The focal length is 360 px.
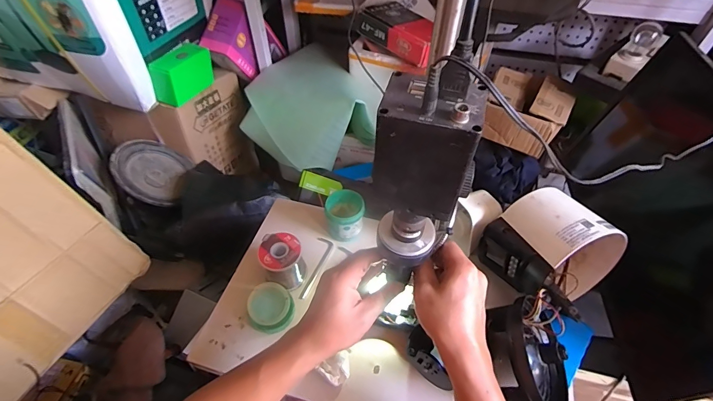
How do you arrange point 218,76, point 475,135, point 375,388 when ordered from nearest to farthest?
point 475,135 → point 375,388 → point 218,76

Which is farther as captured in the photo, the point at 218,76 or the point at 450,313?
the point at 218,76

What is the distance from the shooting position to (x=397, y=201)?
284 millimetres

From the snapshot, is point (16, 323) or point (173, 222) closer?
point (16, 323)

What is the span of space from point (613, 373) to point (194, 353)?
684 millimetres

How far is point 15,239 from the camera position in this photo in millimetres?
623

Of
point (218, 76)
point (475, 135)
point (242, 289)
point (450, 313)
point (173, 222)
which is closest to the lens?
point (475, 135)

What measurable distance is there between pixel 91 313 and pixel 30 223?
0.624 feet

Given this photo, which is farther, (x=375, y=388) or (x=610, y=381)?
(x=610, y=381)

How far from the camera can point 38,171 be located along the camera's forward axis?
657 millimetres

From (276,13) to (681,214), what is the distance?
1.42 metres

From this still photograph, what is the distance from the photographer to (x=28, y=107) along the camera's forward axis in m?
0.92

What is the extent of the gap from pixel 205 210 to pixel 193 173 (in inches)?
7.29

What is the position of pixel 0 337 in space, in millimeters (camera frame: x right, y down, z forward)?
(-560, 215, 569)

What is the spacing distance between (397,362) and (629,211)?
41.64 inches

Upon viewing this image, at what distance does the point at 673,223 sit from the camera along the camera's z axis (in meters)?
1.05

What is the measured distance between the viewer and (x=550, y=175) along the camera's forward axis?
42.53 inches

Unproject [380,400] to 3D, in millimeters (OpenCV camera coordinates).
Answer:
(31, 256, 461)

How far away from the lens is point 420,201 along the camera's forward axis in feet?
0.91

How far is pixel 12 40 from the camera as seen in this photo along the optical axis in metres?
0.80

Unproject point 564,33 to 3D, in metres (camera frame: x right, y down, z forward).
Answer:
(0.685, -0.552, 1.190)

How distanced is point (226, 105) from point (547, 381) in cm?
100.0

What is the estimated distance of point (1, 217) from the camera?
2.033 feet
